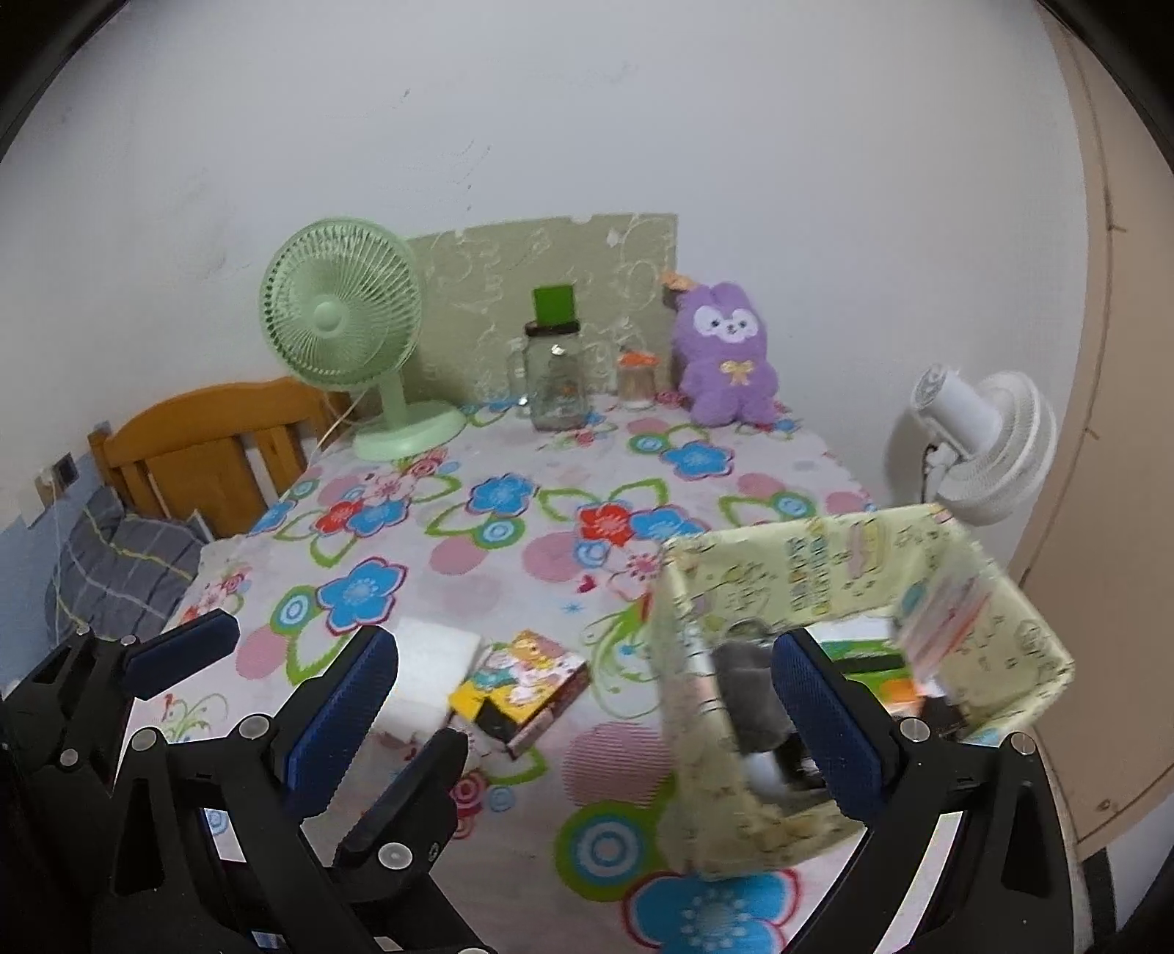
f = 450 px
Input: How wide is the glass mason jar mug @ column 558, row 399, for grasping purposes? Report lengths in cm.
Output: roughly 7.2 cm
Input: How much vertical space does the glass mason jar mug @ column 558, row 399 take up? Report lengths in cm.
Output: roughly 13.2 cm
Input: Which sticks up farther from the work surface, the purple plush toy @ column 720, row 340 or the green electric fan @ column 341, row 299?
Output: the green electric fan
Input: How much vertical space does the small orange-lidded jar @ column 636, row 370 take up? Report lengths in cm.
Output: roughly 7.7 cm
